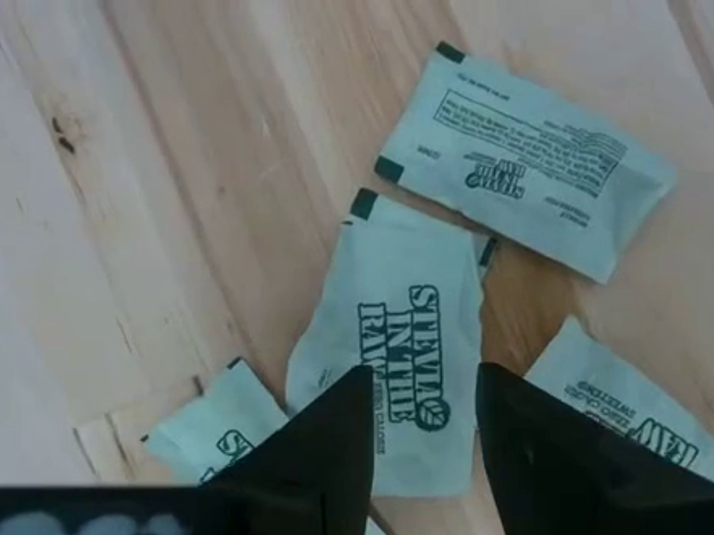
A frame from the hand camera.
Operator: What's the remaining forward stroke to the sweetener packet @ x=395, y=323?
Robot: 1.1 cm
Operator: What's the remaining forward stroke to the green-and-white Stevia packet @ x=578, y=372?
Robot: 0.7 cm
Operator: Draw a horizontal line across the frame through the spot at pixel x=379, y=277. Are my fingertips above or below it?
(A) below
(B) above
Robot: (A)
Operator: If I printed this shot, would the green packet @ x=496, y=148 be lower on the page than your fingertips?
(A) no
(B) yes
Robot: (A)
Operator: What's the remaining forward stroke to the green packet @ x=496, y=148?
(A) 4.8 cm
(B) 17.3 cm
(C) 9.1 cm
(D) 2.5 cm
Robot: (D)
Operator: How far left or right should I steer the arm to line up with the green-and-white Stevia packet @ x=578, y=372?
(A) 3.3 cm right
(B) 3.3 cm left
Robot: (A)
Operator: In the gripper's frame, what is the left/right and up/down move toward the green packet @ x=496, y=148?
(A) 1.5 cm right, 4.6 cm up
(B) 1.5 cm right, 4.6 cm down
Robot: (A)
